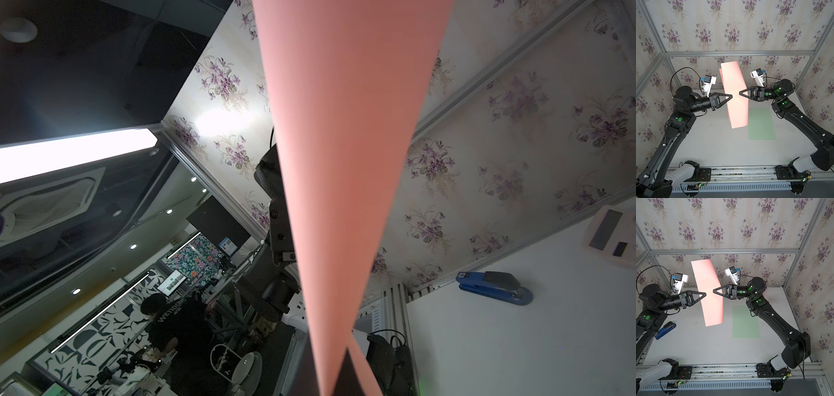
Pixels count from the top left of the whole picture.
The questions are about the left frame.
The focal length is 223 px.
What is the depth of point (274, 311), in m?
0.447
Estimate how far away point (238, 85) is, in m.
0.657
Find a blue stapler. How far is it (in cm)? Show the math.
Location: (496, 286)
Opposite edges: (492, 298), (499, 272)
Size in pixels = √((499 - 492)² + (298 - 272)²) = 27 px
Physical size ≈ 6.5 cm
Distance from the camera = focal length · physical size / size in pixels = 223 · 6.5 / 27 = 53.7 cm
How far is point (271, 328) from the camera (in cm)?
310.1
